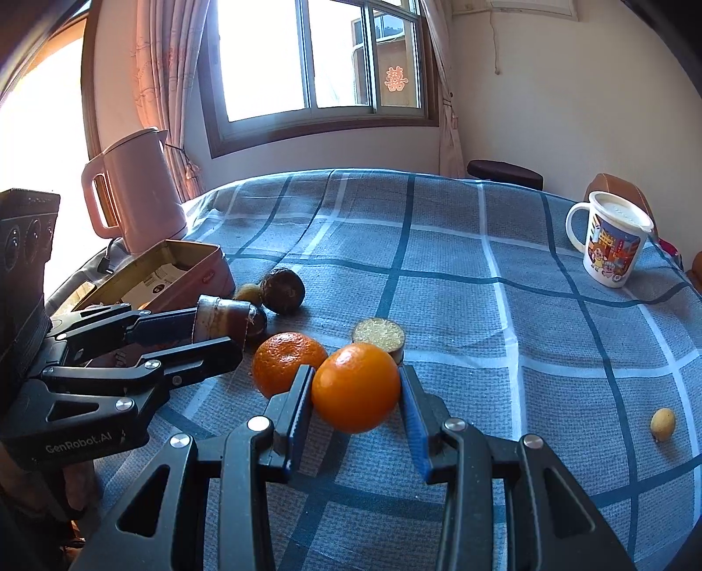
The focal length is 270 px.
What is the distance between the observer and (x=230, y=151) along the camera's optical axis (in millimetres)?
1007

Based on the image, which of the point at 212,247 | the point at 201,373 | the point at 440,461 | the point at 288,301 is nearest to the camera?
the point at 440,461

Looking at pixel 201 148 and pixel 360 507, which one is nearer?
pixel 360 507

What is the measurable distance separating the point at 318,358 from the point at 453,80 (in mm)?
2635

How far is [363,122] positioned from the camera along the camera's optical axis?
142.3 cm

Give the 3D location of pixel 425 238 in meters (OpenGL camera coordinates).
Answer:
(0.090, 0.080, -0.323)

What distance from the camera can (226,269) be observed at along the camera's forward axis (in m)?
0.254

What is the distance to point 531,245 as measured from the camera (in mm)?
300

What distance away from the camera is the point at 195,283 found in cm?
22.1

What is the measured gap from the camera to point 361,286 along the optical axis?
0.254 metres

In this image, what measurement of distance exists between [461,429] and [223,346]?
10.9 centimetres

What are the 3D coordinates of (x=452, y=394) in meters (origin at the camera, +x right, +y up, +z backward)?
(0.062, -0.058, -0.156)

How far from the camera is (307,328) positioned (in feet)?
0.700

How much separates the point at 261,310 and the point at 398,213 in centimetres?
23.9

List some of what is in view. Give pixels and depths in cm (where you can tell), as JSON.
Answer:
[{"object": "lidded cartoon mug", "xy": [612, 239]}, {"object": "blue checked cloth", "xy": [482, 307], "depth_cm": 21.8}, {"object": "small yellow fruit", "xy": [662, 424]}, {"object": "pink kettle", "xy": [136, 189], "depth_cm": 32.3}]

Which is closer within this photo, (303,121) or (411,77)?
(303,121)

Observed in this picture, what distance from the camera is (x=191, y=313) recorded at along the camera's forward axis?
14.8 cm

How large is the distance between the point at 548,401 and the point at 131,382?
0.230 m
